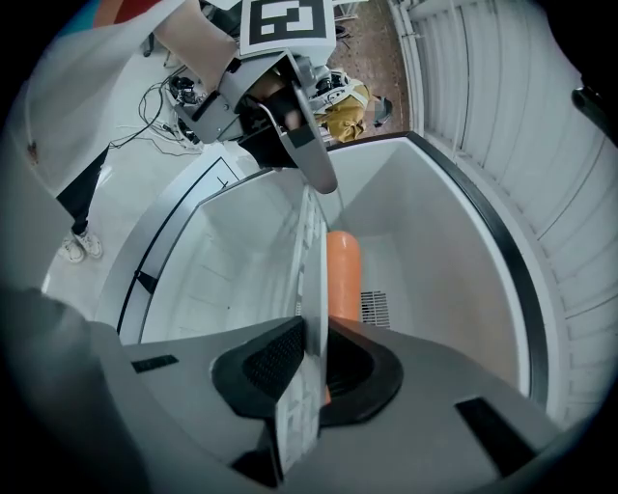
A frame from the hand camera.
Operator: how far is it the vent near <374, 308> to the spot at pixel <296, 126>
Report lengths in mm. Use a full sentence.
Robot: The 3D distance between the vent near <374, 308> and the spot at pixel <296, 126> comes to 282 mm.
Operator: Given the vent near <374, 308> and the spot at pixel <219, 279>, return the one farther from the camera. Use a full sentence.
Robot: Given the vent near <374, 308> and the spot at pixel <219, 279>, the farther one from the lens is the spot at pixel <219, 279>.
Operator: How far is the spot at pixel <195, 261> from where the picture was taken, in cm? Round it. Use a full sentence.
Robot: The spot at pixel <195, 261> lies at roughly 26 cm from the camera.
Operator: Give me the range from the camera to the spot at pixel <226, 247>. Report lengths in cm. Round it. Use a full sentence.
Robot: The estimated depth of the spot at pixel <226, 247> from the camera is 33 cm.
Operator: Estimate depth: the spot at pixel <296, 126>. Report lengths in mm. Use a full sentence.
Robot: The spot at pixel <296, 126> sits 106 mm from the camera.
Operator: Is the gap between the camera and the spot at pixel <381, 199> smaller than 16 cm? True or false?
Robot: False.
